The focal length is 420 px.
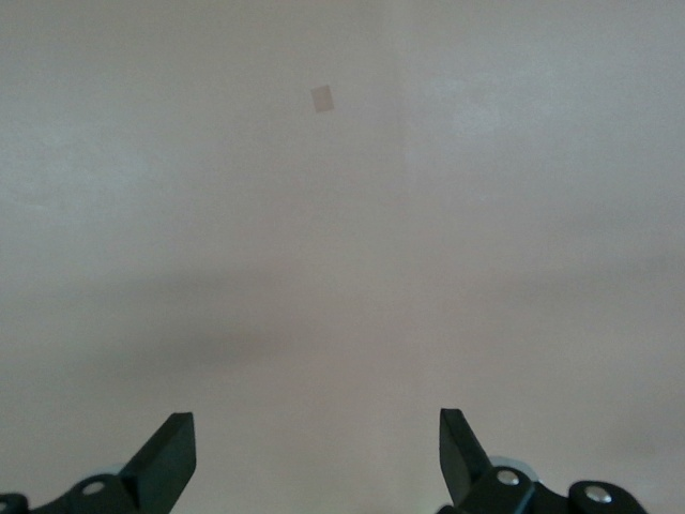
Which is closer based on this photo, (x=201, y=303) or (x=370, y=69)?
(x=370, y=69)

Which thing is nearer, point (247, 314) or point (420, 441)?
point (247, 314)

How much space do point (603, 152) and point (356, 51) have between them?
34.9cm

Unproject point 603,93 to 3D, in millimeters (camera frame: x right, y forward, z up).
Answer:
(333, 531, 217)

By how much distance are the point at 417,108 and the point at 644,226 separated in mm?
355

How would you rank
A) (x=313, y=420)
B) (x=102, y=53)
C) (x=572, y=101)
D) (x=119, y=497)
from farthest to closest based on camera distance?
1. (x=313, y=420)
2. (x=572, y=101)
3. (x=102, y=53)
4. (x=119, y=497)

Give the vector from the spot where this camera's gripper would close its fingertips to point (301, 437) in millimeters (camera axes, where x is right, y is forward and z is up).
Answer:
(-55, 445, -197)

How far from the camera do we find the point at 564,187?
1.814 feet

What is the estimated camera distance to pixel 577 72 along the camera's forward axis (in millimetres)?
525

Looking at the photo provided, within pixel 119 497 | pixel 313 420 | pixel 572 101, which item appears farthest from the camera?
pixel 313 420

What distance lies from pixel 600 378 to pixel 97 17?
0.83m

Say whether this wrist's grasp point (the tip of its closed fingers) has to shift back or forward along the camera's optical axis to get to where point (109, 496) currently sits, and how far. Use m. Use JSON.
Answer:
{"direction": "back", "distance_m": 0.064}

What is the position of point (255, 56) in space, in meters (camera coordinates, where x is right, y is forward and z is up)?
(-0.111, 0.507, 0.252)

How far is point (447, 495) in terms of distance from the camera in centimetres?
64.0

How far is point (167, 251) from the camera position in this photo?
21.58 inches

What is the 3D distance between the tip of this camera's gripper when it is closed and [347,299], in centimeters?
40.7

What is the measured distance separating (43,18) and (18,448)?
576mm

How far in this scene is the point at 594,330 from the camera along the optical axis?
595mm

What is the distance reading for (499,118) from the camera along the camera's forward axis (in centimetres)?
53.3

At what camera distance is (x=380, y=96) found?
0.52 meters

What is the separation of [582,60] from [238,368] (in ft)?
2.01

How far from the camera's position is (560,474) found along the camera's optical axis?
2.099ft

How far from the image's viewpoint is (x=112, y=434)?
595 mm

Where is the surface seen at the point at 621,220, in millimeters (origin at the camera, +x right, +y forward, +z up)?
(378, 565, 57)

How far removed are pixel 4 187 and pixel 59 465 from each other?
399mm

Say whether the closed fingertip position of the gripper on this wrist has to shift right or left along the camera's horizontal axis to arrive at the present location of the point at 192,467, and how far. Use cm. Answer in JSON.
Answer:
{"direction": "left", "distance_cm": 4.6}

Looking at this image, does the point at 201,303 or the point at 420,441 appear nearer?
the point at 201,303
